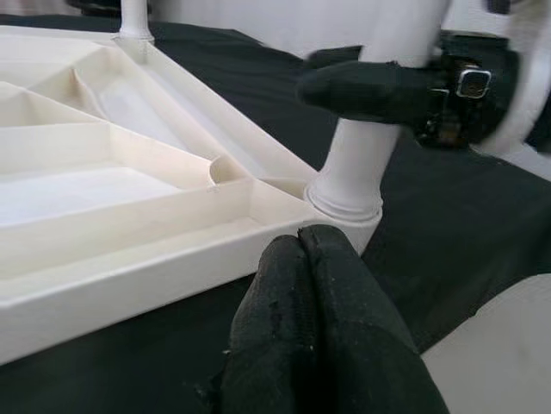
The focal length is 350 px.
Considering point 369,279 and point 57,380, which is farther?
point 57,380

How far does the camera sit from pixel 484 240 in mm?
303

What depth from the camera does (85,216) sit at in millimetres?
187

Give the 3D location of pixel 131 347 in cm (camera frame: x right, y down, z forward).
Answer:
(-6.9, 6.7, 16.4)

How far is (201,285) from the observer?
187mm

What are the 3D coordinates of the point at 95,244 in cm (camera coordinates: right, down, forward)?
(-10.2, 2.2, 19.5)

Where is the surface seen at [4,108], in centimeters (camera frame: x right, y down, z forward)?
(-21.5, -7.6, 27.3)

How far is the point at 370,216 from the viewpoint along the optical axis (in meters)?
0.226

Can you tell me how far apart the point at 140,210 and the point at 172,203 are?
19 millimetres

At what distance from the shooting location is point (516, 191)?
398 mm

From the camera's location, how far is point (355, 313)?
0.062m

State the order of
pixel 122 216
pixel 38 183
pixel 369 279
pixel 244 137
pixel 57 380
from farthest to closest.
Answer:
pixel 244 137 → pixel 38 183 → pixel 122 216 → pixel 57 380 → pixel 369 279

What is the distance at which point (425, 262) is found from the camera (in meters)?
0.261

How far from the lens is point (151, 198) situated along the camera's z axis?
0.672 ft

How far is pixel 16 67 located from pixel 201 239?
29.0cm

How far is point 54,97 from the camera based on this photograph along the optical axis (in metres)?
0.324

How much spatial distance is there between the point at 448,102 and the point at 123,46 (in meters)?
0.488

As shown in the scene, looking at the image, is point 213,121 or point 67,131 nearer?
point 67,131

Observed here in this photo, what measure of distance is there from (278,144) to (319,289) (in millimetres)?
242

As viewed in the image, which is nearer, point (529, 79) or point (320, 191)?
point (529, 79)

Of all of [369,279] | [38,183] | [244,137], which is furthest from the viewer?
[244,137]

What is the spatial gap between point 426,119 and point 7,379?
22.3cm
